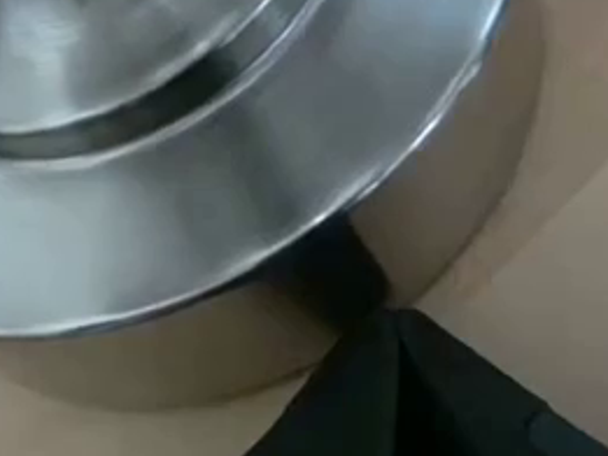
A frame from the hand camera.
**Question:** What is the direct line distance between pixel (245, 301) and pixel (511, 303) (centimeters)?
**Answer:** Just about 4.1 cm.

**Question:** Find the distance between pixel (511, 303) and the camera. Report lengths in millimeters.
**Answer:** Approximately 110 mm.

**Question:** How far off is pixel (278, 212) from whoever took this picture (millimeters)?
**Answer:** Estimated at 92 mm.

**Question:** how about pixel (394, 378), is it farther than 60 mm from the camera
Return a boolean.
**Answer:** True

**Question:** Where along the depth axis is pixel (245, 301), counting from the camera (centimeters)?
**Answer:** Close to 9.4 cm.

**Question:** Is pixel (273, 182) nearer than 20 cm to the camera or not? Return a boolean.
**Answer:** True

